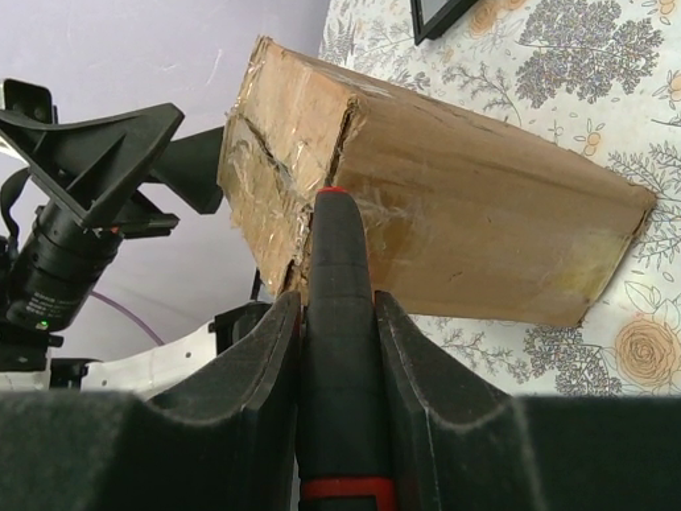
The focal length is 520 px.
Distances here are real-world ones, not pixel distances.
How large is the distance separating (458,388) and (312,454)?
0.113 ft

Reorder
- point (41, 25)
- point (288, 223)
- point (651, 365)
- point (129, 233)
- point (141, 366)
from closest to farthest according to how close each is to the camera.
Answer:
1. point (288, 223)
2. point (651, 365)
3. point (129, 233)
4. point (141, 366)
5. point (41, 25)

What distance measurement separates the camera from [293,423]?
0.374 ft

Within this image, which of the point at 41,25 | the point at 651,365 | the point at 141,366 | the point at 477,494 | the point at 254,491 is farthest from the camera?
the point at 41,25

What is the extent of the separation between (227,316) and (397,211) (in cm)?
37.0

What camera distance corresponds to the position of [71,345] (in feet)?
2.590

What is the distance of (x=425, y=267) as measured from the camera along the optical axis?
0.261m

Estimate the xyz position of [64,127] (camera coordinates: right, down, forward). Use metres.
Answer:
(-0.165, -0.076, 0.306)

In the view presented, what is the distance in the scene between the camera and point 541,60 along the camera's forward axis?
0.402 meters

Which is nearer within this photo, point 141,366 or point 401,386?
point 401,386

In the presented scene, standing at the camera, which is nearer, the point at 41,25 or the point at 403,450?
the point at 403,450

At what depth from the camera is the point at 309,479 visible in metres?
0.097

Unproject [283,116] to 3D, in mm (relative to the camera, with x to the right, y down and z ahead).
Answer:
(-31, -75, 277)

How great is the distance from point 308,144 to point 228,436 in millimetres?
202

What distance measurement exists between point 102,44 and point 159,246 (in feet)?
0.978

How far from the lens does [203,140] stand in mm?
389

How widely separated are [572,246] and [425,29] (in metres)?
0.311

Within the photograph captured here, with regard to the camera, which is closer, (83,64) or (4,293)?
(4,293)

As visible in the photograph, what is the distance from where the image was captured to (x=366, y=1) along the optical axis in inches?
26.63

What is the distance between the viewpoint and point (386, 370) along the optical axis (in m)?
0.108

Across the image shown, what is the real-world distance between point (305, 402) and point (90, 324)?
78.4 centimetres

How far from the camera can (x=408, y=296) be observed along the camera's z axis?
26.7 cm

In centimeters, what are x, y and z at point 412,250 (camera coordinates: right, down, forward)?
(3.5, -0.3, 25.2)
